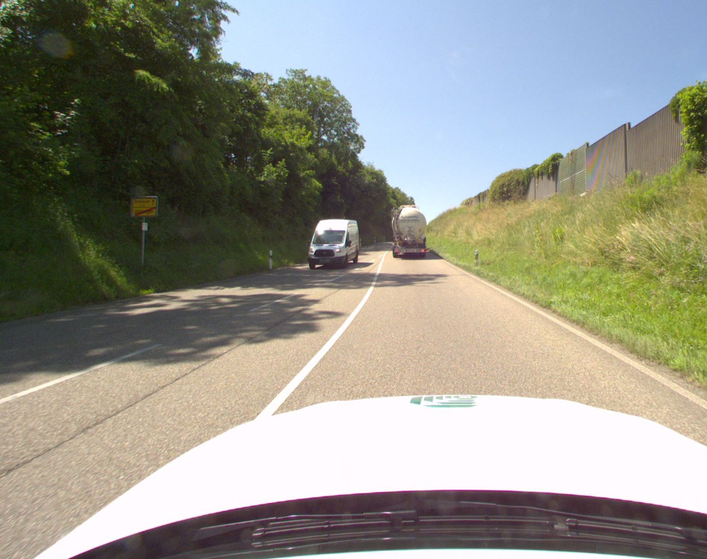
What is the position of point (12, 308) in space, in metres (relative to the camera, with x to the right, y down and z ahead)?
(-7.38, 0.54, 11.17)

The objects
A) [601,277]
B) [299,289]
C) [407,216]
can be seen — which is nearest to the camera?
[601,277]

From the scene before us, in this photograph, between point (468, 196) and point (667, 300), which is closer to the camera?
point (667, 300)

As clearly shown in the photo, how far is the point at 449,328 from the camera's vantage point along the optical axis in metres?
7.09

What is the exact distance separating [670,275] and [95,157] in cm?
1908

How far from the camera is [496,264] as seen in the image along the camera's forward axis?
60.5ft

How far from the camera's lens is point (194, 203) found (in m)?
22.5

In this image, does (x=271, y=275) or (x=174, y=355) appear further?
(x=271, y=275)

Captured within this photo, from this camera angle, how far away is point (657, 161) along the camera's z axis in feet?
52.8

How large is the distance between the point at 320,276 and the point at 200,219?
27.1 feet

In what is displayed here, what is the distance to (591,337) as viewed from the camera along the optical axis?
5.72m

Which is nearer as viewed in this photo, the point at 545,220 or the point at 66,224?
the point at 66,224

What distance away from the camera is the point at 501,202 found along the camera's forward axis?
39489 millimetres

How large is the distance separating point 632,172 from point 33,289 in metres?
22.5

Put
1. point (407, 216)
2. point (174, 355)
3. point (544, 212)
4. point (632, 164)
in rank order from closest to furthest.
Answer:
point (174, 355) < point (632, 164) < point (544, 212) < point (407, 216)

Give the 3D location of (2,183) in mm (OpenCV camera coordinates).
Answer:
(-9020, -2592, 12931)

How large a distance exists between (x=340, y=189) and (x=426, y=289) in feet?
143

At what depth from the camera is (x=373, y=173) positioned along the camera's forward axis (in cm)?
7130

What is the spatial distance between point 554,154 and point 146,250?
26.7 meters

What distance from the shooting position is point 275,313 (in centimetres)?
1000

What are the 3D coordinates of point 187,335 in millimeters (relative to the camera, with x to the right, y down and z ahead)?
(-2773, 922, 8157)

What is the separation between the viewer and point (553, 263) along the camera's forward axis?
47.3 feet

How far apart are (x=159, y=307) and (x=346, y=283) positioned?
588 cm
